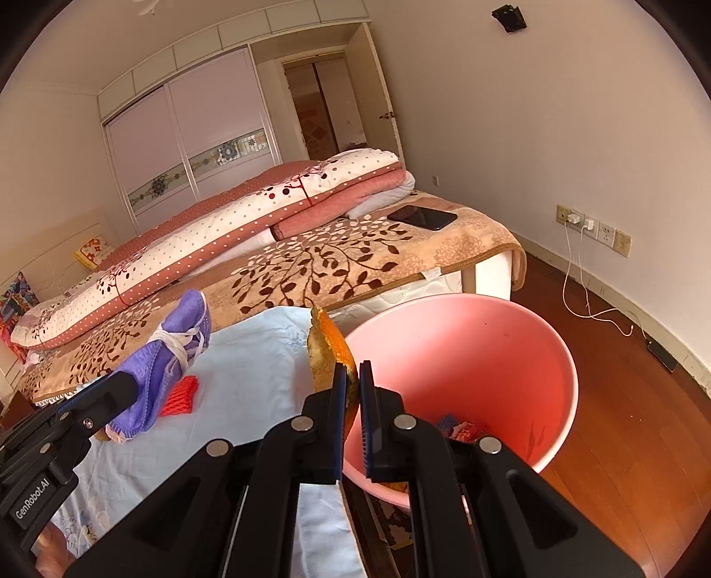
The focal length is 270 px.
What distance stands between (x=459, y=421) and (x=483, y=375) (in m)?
0.114

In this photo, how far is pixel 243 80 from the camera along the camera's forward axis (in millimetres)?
1767

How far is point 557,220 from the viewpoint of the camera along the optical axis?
3.242ft

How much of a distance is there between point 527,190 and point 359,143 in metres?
2.675

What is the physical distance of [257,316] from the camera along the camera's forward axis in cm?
39.6

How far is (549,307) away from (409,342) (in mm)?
935

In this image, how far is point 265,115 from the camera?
2011 millimetres

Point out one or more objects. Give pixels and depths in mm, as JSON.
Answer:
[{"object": "orange peel", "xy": [326, 351], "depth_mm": 123}, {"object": "pink bin", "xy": [470, 364], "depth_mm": 309}]

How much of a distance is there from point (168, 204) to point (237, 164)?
2.759ft

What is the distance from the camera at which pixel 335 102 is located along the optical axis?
2.821m

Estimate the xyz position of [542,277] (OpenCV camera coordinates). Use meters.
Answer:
(0.890, -0.115, 1.063)

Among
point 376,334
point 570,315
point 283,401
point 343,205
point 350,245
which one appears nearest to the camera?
point 283,401

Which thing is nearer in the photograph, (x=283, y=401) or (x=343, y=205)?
(x=283, y=401)

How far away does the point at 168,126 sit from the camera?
178.9 cm

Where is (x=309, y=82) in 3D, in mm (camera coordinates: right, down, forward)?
(-550, -2774, 2600)

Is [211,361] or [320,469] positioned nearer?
[320,469]

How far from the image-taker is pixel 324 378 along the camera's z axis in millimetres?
125

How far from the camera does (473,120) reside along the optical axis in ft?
4.128
